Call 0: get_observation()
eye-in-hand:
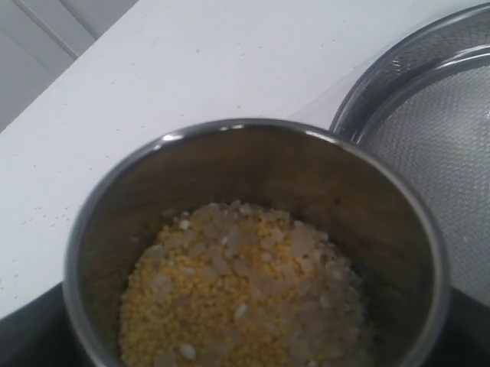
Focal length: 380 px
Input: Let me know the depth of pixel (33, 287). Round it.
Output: 30 centimetres.
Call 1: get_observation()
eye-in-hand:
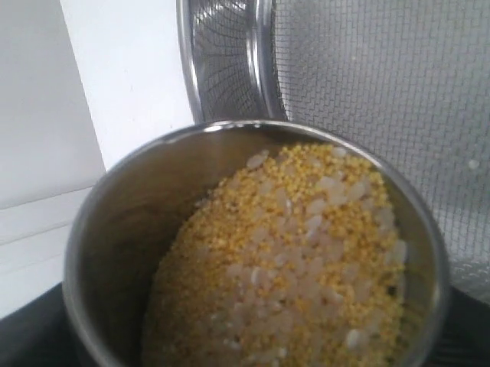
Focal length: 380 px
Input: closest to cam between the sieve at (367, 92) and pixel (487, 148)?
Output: Pixel (487, 148).
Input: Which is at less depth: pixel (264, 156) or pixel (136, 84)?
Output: Pixel (264, 156).
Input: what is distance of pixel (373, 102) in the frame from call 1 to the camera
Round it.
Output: 15 centimetres.
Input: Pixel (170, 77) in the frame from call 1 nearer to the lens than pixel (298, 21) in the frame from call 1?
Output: Nope.
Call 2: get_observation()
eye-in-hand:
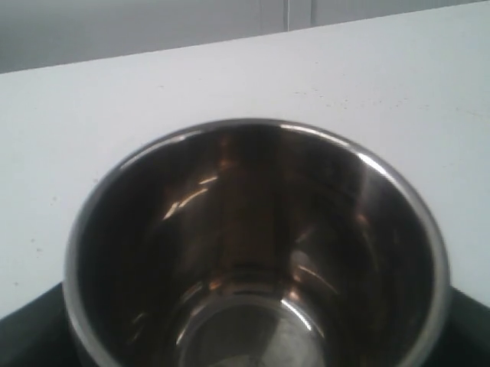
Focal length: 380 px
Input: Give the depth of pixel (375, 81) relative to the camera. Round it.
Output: 35 centimetres.
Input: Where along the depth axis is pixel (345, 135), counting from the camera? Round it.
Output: 30 centimetres.
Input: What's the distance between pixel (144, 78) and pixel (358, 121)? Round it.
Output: 22 centimetres.
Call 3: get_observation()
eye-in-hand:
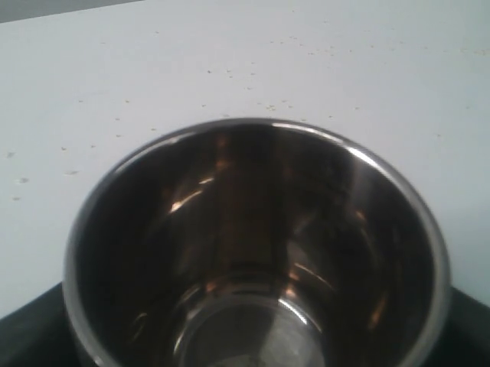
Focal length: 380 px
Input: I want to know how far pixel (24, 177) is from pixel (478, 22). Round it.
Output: 33 centimetres.
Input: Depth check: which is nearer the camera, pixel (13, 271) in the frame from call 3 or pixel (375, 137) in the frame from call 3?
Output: Pixel (13, 271) in the frame from call 3.
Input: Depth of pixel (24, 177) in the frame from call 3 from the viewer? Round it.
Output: 20 centimetres.
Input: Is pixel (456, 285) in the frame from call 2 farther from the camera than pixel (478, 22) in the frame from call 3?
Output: Nope.
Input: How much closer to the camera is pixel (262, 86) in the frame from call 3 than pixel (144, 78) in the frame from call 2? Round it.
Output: 14 centimetres.
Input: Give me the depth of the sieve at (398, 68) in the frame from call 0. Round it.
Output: 24 centimetres.
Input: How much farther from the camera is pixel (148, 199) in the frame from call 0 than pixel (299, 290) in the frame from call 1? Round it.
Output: 2 centimetres.
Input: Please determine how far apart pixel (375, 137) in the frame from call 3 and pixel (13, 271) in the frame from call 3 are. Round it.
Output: 18 centimetres.
